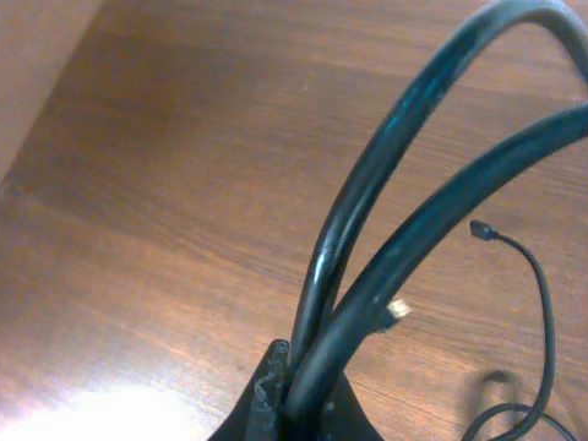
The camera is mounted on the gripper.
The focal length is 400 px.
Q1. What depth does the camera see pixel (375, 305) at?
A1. It's 7.1 cm away.

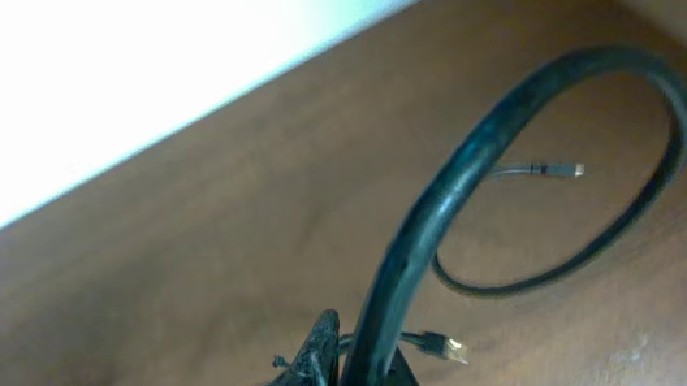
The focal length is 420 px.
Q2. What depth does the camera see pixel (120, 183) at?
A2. It's 54.6 cm away.

